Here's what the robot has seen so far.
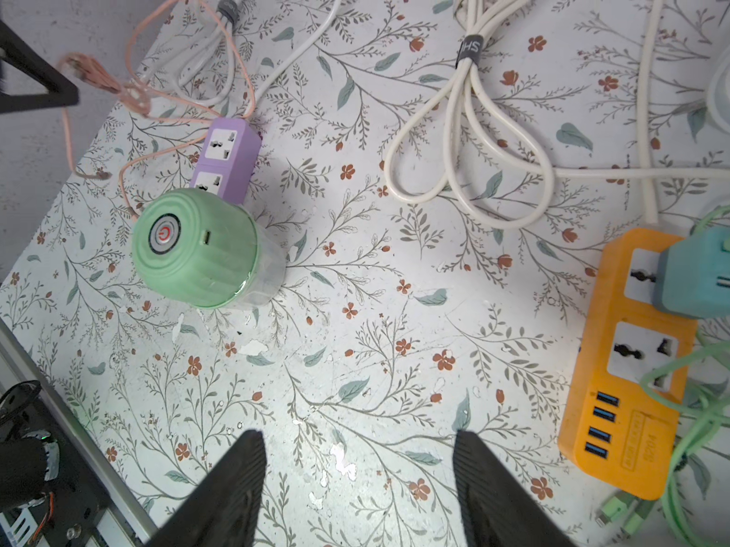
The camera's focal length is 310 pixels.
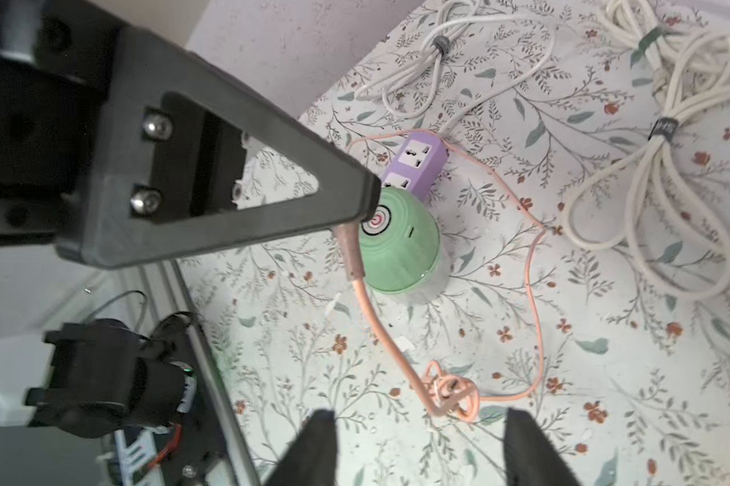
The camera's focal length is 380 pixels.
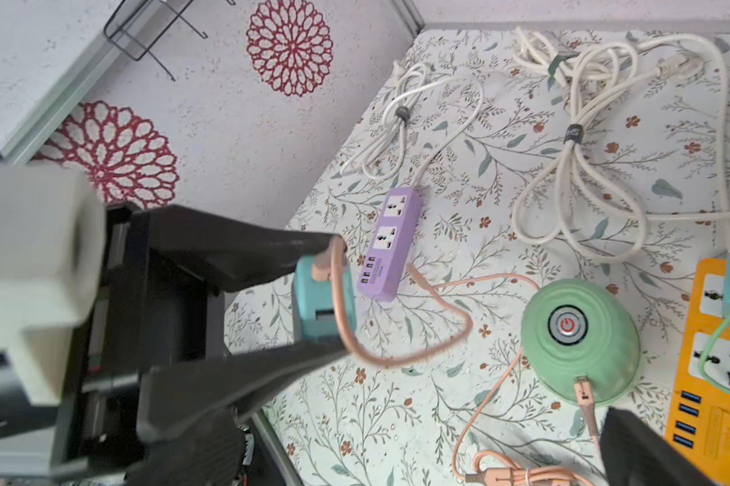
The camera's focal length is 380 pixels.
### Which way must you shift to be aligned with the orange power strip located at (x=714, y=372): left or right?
right

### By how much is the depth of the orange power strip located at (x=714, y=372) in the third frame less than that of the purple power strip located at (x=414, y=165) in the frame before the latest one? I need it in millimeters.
165 mm

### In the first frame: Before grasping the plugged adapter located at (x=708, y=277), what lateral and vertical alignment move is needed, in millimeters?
right: 185 mm, then up: 12 mm

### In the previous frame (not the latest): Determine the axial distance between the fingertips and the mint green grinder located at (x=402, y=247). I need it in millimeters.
roughly 219 mm

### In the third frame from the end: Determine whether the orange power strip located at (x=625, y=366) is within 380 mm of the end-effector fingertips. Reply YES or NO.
YES

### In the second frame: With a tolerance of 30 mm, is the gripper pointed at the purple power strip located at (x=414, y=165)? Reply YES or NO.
NO

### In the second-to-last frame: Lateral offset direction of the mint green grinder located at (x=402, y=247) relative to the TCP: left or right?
left

